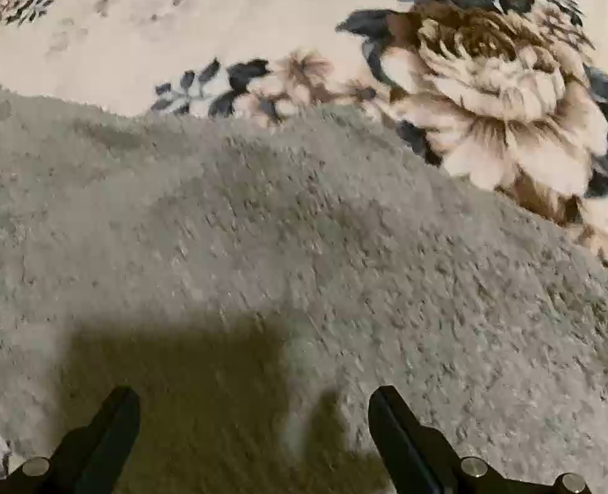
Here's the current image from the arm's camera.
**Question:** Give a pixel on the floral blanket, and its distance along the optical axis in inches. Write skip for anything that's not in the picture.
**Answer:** (x=495, y=75), 9.6 inches

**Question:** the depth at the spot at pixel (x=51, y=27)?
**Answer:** 12.2 inches

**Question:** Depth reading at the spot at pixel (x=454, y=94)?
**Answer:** 9.4 inches

